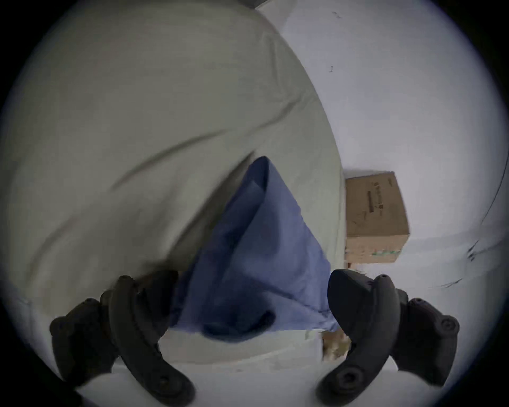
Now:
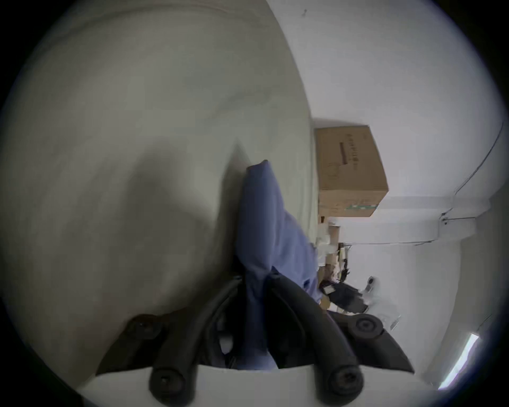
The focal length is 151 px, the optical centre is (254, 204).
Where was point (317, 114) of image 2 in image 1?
[347, 164]
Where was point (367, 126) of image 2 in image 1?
[393, 173]
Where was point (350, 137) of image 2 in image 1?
[376, 186]
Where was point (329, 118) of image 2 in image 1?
[358, 168]
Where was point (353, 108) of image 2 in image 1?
[379, 157]
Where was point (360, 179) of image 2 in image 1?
[385, 226]
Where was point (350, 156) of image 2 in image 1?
[376, 204]
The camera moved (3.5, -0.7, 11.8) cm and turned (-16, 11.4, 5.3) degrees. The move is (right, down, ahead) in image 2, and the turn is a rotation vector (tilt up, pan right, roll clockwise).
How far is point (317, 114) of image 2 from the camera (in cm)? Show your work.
Match in image 1: (347, 164)
Lens distortion: too large to triangulate
Estimated depth ≈ 97.1 cm
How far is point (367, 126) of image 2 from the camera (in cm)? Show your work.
Match in image 1: (393, 173)
Lens distortion: too large to triangulate
Estimated depth ≈ 90.8 cm
